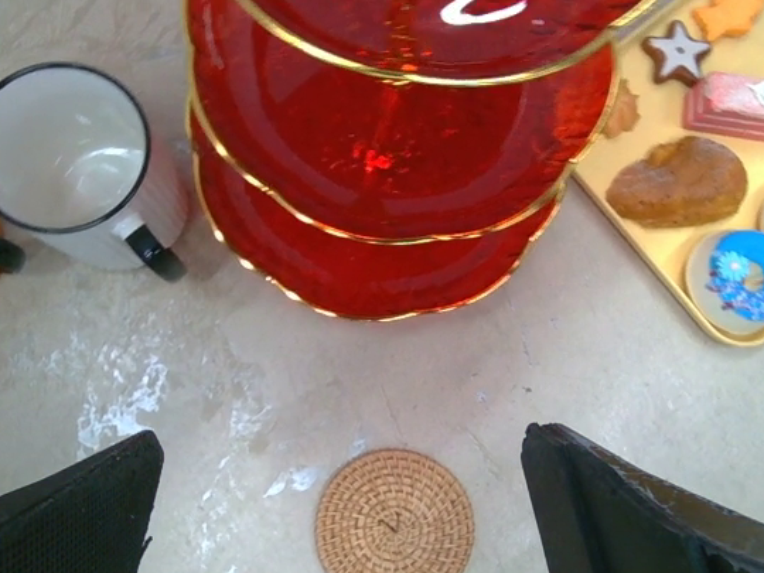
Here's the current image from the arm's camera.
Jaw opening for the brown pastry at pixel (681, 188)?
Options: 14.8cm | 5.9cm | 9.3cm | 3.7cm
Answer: 5.9cm
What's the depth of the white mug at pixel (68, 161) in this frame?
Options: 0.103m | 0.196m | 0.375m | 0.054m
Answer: 0.375m
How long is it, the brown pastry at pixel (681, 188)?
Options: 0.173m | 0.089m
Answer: 0.089m
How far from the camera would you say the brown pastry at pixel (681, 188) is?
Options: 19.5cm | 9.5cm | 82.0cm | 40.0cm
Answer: 40.0cm
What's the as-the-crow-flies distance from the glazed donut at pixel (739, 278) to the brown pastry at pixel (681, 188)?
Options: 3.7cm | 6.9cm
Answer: 6.9cm
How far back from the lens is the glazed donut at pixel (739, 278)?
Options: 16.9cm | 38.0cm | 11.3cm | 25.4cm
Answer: 38.0cm
